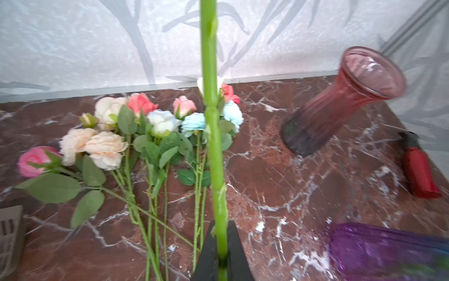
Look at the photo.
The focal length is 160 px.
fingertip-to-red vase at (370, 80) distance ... 34 cm
